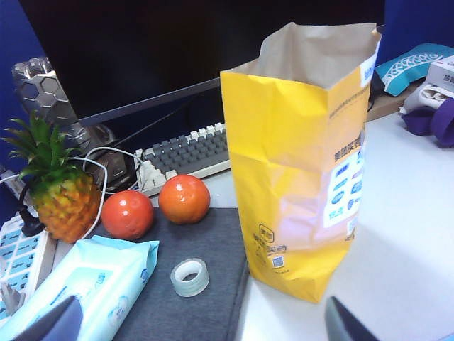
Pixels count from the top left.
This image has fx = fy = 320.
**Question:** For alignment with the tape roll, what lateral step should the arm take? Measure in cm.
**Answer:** left by 4.8 centimetres

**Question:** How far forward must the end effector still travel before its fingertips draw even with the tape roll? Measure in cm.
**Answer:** approx. 23.6 centimetres

